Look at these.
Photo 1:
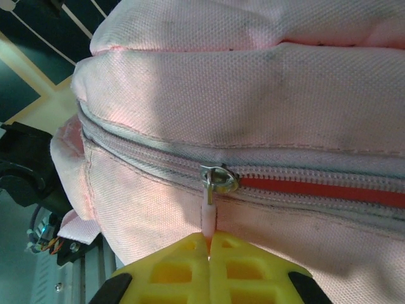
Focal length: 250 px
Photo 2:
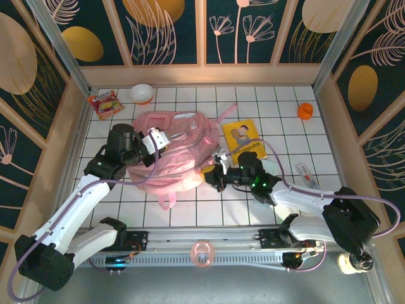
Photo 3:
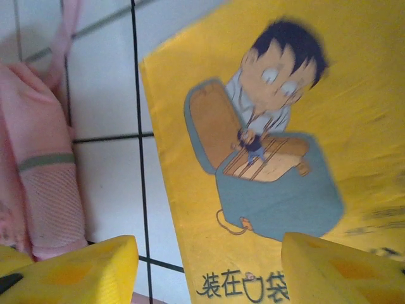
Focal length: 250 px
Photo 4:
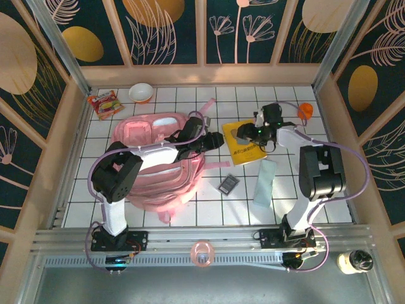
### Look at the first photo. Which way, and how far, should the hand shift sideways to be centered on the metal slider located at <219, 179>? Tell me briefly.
Estimate: 0.1 in to the right.

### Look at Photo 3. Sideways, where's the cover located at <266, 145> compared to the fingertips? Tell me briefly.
About 1.2 in to the right, I think.

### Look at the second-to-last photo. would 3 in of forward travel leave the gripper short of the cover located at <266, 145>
no

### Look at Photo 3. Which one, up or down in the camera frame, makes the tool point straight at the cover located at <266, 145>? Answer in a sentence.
Shift up, then it points at the cover located at <266, 145>.

